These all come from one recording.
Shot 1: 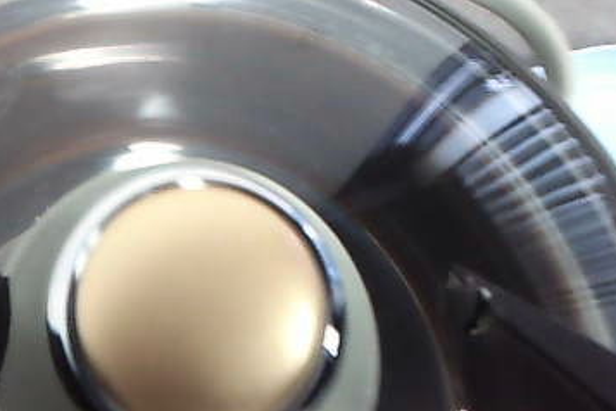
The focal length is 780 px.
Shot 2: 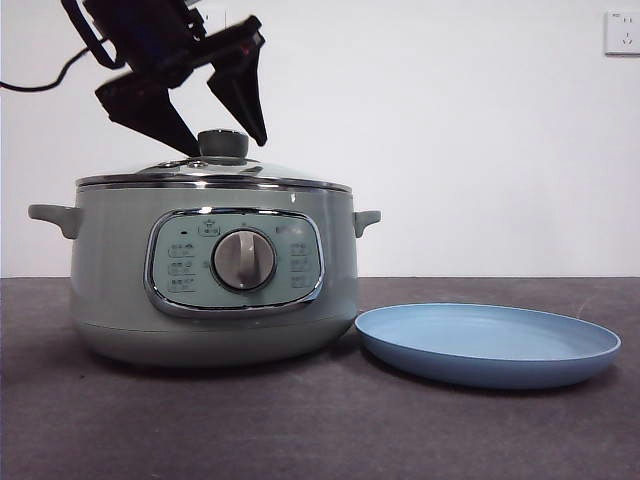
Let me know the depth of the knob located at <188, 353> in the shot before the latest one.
Its depth is about 4.6 inches.
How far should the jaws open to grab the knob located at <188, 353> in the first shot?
Around 1.5 inches, I'd say.
